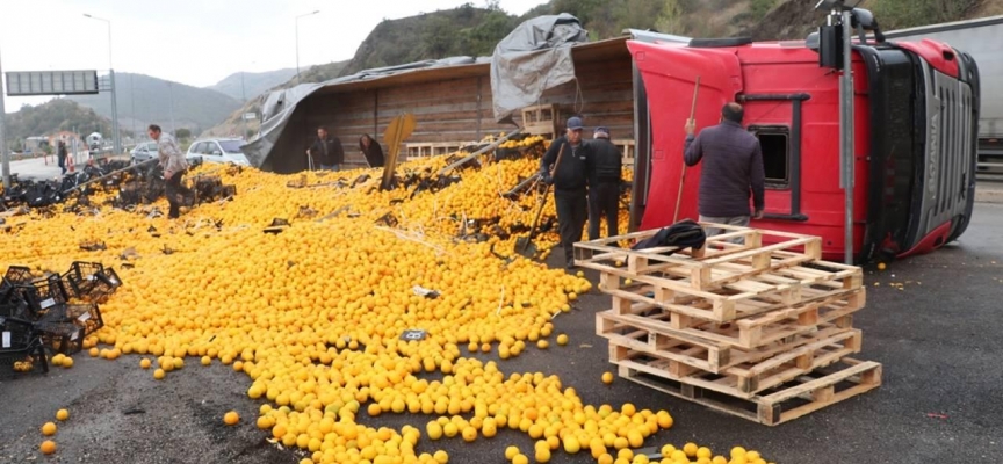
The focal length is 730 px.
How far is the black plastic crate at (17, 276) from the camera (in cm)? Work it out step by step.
Endpoints: (2, 276), (33, 276)
Actual size ≈ 34.7 cm
Size in pixels = 33 - 2 = 31 px
Depth = focal length * actual size / size in pixels = 730 * 34.7 / 31 = 817.1 cm
